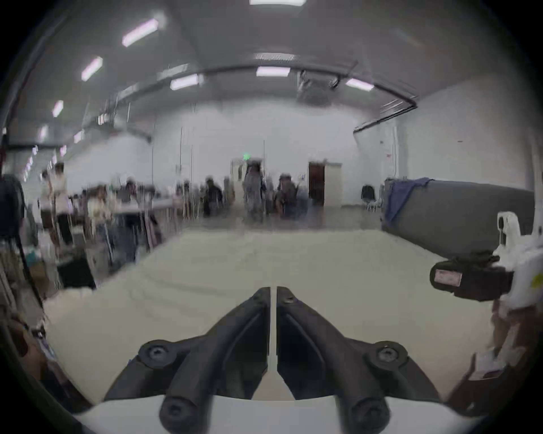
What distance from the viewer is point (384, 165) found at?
21.832ft

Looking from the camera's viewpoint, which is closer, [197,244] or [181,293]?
[181,293]

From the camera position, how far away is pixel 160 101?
199.11 inches

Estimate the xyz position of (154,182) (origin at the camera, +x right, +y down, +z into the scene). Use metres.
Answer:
(-6.053, -1.808, 6.811)

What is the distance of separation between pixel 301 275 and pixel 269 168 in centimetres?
669.5

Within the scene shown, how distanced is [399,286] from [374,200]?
693.8 cm

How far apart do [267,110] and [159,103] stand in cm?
534.8

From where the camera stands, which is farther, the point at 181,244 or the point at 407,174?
the point at 407,174

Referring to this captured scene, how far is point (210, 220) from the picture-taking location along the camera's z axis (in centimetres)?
433.1

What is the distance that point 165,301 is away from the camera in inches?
18.24

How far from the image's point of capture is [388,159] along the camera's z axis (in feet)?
20.785

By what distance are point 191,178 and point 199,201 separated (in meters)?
2.770

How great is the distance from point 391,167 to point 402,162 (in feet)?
2.089

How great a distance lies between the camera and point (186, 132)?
6.394 metres

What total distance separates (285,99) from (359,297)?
8.163 m

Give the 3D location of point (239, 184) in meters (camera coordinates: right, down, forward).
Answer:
(-1.441, -1.492, 6.986)

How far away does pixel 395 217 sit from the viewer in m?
1.184

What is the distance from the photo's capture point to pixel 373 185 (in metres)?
7.124

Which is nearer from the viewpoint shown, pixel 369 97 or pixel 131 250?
pixel 131 250

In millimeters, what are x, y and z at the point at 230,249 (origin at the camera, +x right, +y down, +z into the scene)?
(-270, 210, 1008)

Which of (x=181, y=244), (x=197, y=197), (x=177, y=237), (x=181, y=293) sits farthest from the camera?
(x=197, y=197)

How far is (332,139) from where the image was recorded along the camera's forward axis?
665.7cm

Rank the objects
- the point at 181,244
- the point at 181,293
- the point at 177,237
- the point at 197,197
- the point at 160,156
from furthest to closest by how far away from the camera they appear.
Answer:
the point at 160,156 → the point at 197,197 → the point at 177,237 → the point at 181,244 → the point at 181,293
